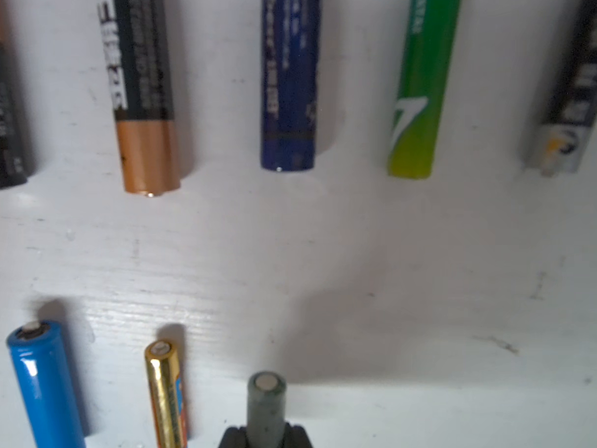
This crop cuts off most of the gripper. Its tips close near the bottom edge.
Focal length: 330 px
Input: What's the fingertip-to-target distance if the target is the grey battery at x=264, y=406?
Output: 0.020 meters
